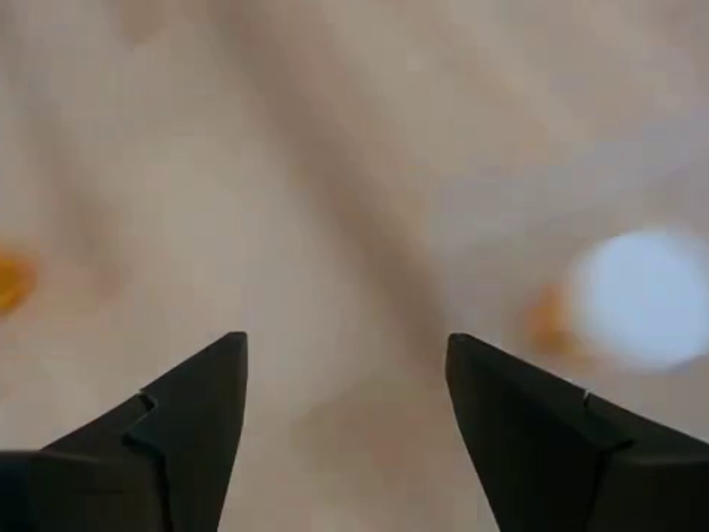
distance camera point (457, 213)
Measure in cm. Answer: 24.8 centimetres
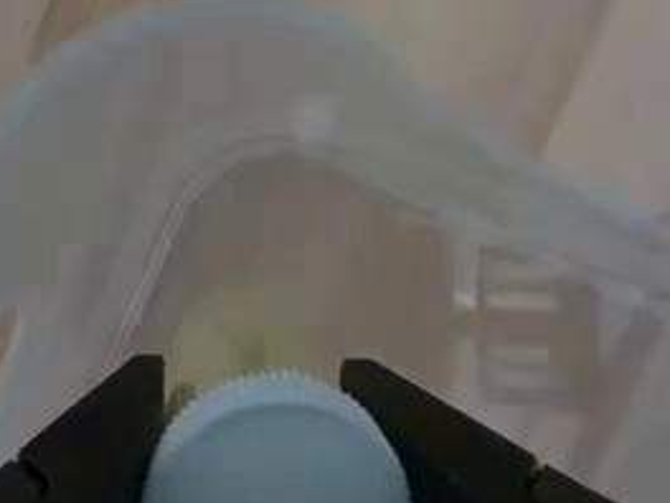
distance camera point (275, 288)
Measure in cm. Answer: 14.4 centimetres
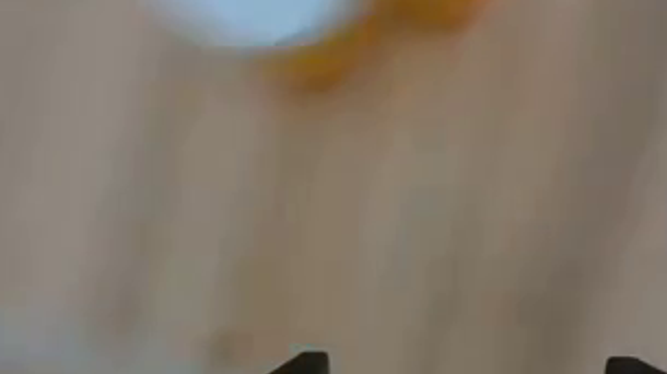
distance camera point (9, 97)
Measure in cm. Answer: 22.6 centimetres
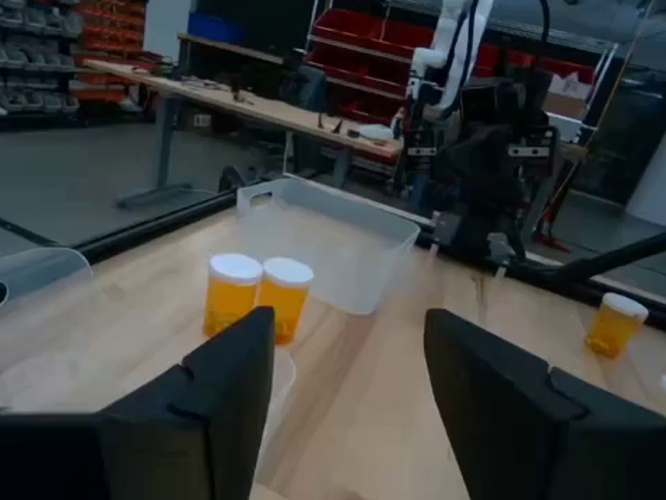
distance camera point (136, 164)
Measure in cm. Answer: 353.5 centimetres
